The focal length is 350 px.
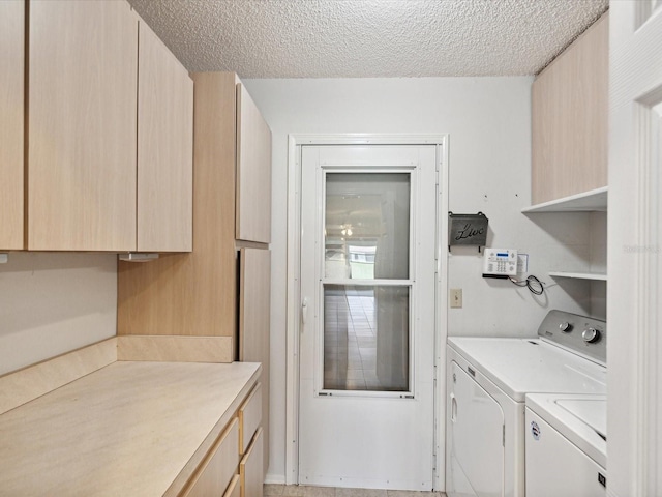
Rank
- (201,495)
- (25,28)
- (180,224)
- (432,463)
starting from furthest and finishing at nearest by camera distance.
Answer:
(432,463) → (180,224) → (201,495) → (25,28)

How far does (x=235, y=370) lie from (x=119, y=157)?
937 millimetres

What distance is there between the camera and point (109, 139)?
39.2 inches

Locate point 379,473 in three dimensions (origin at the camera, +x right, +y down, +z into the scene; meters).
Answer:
(0.29, 1.35, 2.09)

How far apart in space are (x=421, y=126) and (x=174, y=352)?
1852 mm

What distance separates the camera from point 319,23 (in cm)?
165

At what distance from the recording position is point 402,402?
2121 millimetres

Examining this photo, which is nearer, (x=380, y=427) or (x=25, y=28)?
(x=25, y=28)

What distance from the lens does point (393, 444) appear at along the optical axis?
6.89ft

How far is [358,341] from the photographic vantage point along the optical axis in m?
2.20

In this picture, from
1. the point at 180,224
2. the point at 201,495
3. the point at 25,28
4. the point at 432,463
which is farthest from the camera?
the point at 432,463

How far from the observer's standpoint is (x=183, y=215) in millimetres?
1479

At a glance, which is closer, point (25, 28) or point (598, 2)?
point (25, 28)

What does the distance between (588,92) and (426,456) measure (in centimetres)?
212

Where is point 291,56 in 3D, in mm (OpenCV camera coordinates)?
(-222, -1068, 1931)

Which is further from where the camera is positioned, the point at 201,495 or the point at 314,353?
the point at 314,353

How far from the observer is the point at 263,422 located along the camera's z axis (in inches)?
76.9

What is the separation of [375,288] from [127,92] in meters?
1.62

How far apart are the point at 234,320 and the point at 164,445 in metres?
0.72

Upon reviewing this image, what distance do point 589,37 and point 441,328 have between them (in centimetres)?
163

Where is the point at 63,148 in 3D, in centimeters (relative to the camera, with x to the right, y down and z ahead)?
(-65, -24, 84)

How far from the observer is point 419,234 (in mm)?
2141

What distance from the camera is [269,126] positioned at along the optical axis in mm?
2168
